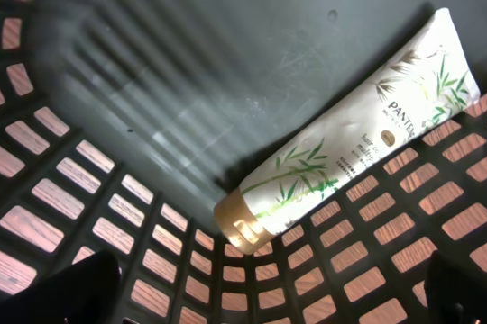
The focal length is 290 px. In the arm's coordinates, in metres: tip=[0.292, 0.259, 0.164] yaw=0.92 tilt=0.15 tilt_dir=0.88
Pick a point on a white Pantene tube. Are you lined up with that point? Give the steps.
White Pantene tube: pixel (421, 89)
Spot straight below the gripper: (238, 122)
Gap right in the picture: about 0.119 m
Gap up in the picture: about 0.032 m
Picture right, in the arm's axes = (cos(yaw), sin(yaw)) = (cos(0.92), sin(0.92)) = (0.606, 0.796)
Picture up, in the arm's axes = (-sin(yaw), cos(yaw)) = (-0.796, 0.606)
Move = gap right * picture right + gap up * picture up = 0.119 * (0.606, 0.796) + 0.032 * (-0.796, 0.606) = (0.047, 0.114) m
Target = tip + move = (0.292, 0.259) + (0.047, 0.114) = (0.339, 0.373) m
Length of the move = sqrt(0.047^2 + 0.114^2) = 0.123 m
Lined up (within 0.02 m)? 0.123 >= 0.02, so no
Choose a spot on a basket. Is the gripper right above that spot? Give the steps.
Basket: pixel (77, 199)
Spot straight below the gripper: (238, 122)
Gap right in the picture: about -0.096 m
Gap up in the picture: about -0.021 m
Picture right, in the arm's axes = (cos(yaw), sin(yaw)) = (cos(0.92), sin(0.92)) = (0.606, 0.796)
Picture up, in the arm's axes = (-sin(yaw), cos(yaw)) = (-0.796, 0.606)
Move = gap right * picture right + gap up * picture up = -0.096 * (0.606, 0.796) + (-0.021) * (-0.796, 0.606) = (-0.041, -0.089) m
Target = tip + move = (0.292, 0.259) + (-0.041, -0.089) = (0.251, 0.170) m
Length of the move = sqrt((-0.041)^2 + (-0.089)^2) = 0.098 m
Lined up (within 0.02 m)? 0.098 >= 0.02, so no
